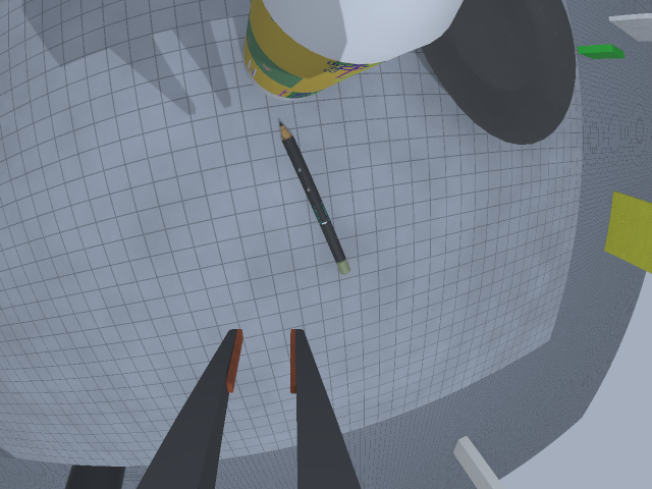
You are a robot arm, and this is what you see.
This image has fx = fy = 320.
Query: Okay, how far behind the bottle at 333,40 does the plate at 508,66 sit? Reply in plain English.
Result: 0.154 m.
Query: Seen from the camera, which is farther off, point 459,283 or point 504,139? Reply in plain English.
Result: Point 459,283, I'd say.
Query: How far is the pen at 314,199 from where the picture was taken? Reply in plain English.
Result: Close to 0.212 m.
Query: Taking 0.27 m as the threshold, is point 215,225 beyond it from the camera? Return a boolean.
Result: False
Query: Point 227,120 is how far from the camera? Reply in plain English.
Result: Approximately 0.187 m.
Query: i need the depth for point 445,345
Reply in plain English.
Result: Roughly 0.314 m from the viewpoint.
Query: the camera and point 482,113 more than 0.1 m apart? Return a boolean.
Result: True
